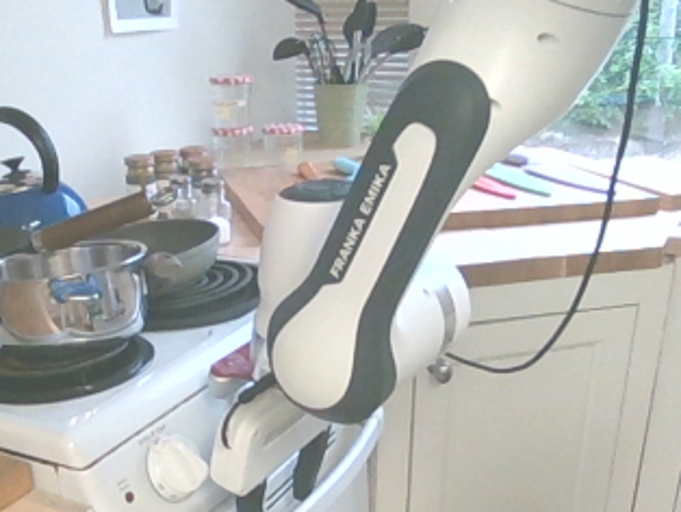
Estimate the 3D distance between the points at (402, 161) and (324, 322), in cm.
11.7
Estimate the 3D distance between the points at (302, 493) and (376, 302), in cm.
37.2
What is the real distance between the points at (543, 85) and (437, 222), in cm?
9.8
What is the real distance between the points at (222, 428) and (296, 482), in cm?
19.4
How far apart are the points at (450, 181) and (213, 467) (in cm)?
33.3
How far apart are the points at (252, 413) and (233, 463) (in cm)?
4.5
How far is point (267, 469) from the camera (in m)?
0.75
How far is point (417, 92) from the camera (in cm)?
50.5
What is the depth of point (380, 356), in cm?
56.0
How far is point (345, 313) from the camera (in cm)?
56.0
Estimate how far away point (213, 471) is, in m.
0.73
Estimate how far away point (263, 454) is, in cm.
72.9
